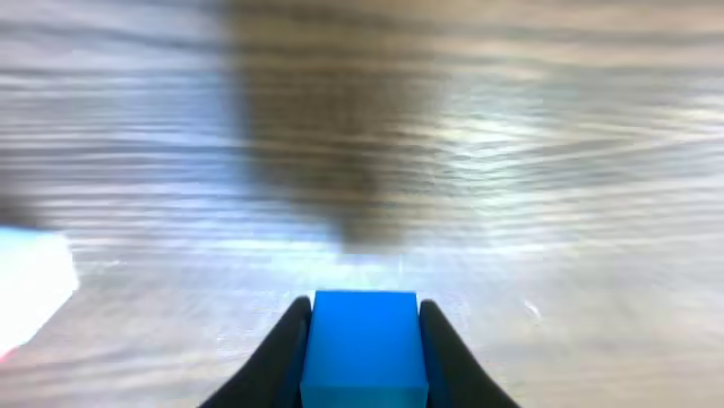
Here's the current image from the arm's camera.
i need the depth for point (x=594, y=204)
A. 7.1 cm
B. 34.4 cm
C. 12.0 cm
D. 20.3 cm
C

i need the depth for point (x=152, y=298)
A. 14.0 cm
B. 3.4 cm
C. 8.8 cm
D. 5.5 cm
A

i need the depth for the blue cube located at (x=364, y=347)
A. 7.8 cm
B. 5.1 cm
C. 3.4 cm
A

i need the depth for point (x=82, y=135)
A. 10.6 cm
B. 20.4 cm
A

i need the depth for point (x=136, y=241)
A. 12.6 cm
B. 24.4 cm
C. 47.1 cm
A

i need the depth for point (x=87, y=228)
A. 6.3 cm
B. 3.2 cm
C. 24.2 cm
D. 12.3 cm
D

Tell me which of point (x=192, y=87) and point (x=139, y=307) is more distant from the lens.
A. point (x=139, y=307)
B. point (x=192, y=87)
A

